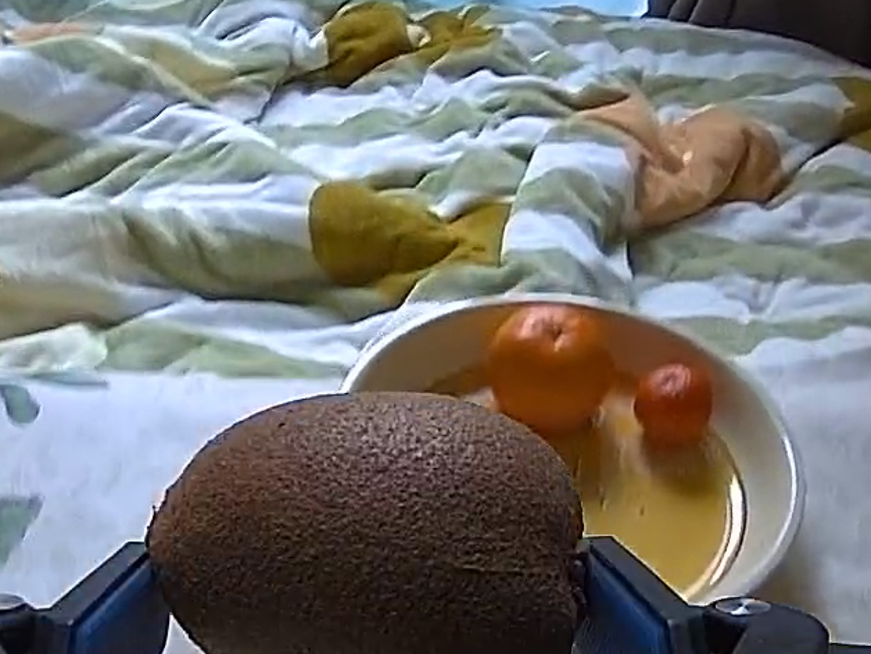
[INFO] the large orange at (552, 368) est. width: 53 mm
[INFO] closer to viewer the kiwi vs the large orange at (552, 368): the kiwi
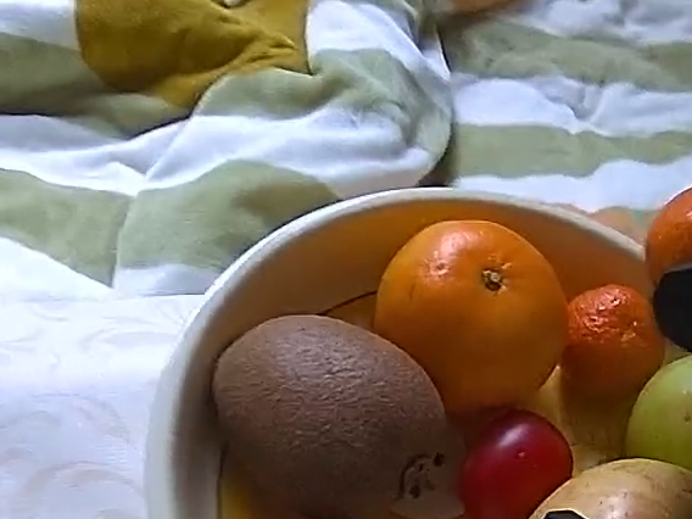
[INFO] the kiwi at (327, 412) est. width: 57 mm
